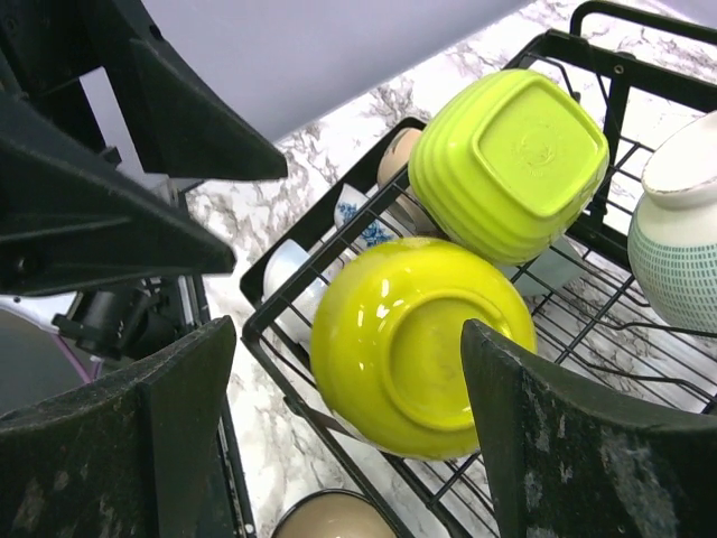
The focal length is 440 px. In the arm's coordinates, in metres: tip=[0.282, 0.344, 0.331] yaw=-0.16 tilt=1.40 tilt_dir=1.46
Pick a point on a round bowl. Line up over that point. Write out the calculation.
Round bowl: pixel (394, 311)
Spot straight below the gripper: (375, 365)
Offset right in the image ~ 0.011 m
Offset up in the image ~ 0.022 m
Image right, in the arm's axes = (cos(yaw), sin(yaw)) = (cos(-0.16), sin(-0.16)) = (0.987, -0.159)
Image up, in the arm's axes = (-sin(yaw), cos(yaw)) = (0.159, 0.987)
Move = offset right * image right + offset up * image up = 0.011 * (0.987, -0.159) + 0.022 * (0.159, 0.987) = (0.014, 0.020) m
Goal = tip + move = (0.282, 0.344) + (0.014, 0.020) = (0.296, 0.364) m
Length of the move = sqrt(0.014**2 + 0.020**2) = 0.024 m
Lined up before moving (within 0.02 m)? 0.024 >= 0.02, so no
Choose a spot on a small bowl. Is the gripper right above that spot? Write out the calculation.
Small bowl: pixel (332, 512)
Spot straight below the gripper: (375, 365)
Offset right in the image ~ -0.101 m
Offset up in the image ~ -0.050 m
Image right, in the arm's axes = (cos(yaw), sin(yaw)) = (cos(-0.16), sin(-0.16)) = (0.987, -0.159)
Image up, in the arm's axes = (-sin(yaw), cos(yaw)) = (0.159, 0.987)
Move = offset right * image right + offset up * image up = -0.101 * (0.987, -0.159) + (-0.050) * (0.159, 0.987) = (-0.108, -0.033) m
Goal = tip + move = (0.282, 0.344) + (-0.108, -0.033) = (0.174, 0.311) m
Length of the move = sqrt((-0.108)**2 + (-0.033)**2) = 0.113 m
Lined up (within 0.02 m)? 0.113 >= 0.02, so no
